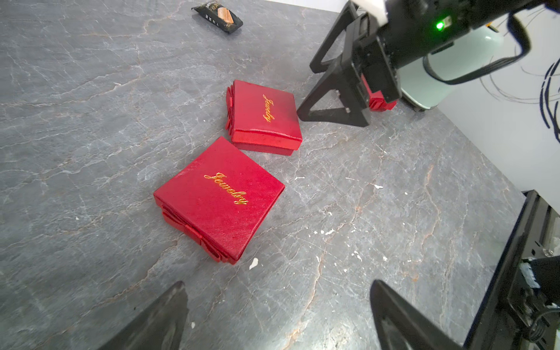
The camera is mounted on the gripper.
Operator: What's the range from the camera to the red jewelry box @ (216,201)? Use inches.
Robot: 6.7 inches.
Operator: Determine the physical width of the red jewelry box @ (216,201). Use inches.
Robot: It's about 3.2 inches across.
